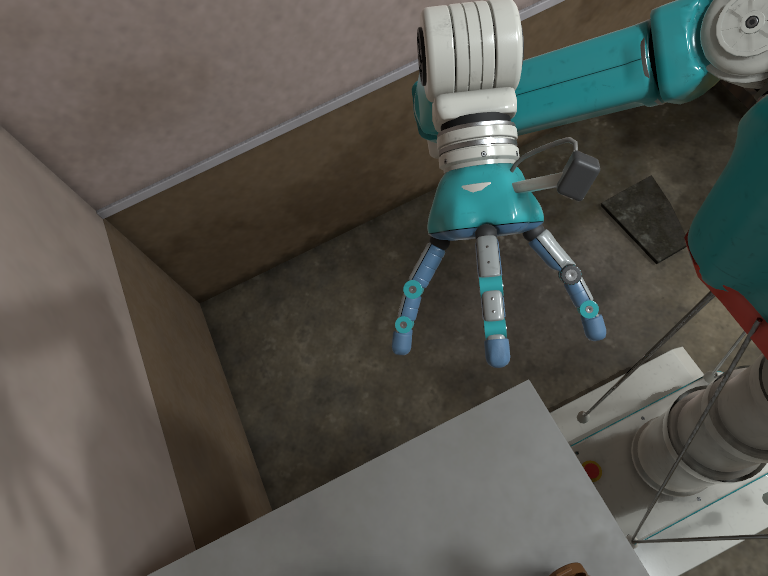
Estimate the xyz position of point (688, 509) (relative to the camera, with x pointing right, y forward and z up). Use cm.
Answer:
(66.0, 125.6, -48.0)

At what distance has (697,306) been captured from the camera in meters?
0.714

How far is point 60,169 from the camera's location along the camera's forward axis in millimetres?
1270

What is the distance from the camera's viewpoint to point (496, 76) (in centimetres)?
41.5

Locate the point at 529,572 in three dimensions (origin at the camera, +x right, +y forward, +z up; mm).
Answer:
(166, 662, -325)

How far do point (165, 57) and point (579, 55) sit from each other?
2.890ft

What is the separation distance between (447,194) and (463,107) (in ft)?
0.209

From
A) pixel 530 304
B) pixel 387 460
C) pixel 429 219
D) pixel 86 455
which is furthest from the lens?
pixel 530 304

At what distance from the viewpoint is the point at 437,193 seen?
1.407ft

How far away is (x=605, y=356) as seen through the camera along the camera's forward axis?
65.23 inches

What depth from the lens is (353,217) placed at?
1.908 meters

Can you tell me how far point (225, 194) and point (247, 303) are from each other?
0.459 meters

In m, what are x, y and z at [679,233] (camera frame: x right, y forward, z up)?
(0.897, 1.758, 0.165)

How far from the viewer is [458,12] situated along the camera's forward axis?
1.331 ft

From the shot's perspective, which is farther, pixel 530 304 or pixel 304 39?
pixel 530 304

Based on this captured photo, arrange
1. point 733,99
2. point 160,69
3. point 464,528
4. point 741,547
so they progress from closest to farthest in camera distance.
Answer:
point 464,528
point 160,69
point 741,547
point 733,99

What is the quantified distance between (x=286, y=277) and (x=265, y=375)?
336 mm

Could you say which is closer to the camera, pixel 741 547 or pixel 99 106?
pixel 99 106

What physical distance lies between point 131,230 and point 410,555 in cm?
117.7

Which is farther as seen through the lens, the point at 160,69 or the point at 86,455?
the point at 160,69

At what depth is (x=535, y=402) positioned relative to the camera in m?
0.740

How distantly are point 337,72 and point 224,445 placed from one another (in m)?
0.974

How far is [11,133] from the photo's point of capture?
1.153 metres
